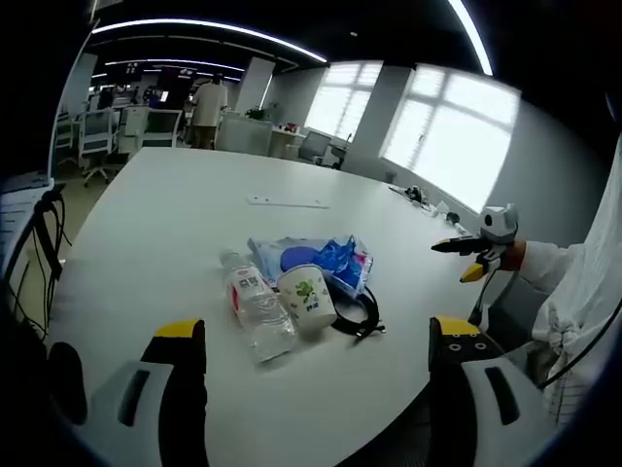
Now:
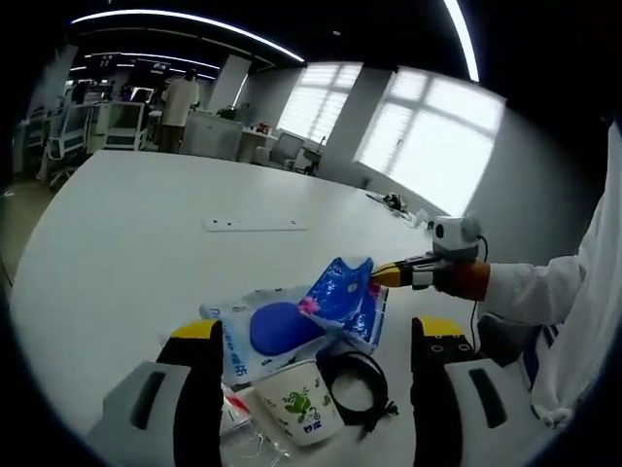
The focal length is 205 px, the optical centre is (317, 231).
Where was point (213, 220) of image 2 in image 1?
[254, 196]
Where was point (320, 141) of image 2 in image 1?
[346, 138]
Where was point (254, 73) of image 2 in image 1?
[278, 74]
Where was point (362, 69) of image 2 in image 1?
[383, 67]
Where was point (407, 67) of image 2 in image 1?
[425, 64]
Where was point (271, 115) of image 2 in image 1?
[298, 114]
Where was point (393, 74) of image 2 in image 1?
[412, 71]
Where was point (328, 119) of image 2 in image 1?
[353, 117]
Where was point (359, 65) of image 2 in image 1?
[379, 64]
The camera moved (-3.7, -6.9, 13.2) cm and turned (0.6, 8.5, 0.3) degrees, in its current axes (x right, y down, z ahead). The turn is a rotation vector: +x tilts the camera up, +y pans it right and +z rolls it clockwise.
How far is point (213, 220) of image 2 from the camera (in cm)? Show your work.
In image 1: (254, 196)
Lens distortion: too large to triangulate
Depth ≈ 42.1 cm
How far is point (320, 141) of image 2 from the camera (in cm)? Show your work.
In image 1: (346, 138)
Lens distortion: too large to triangulate
Depth ≈ 340.8 cm
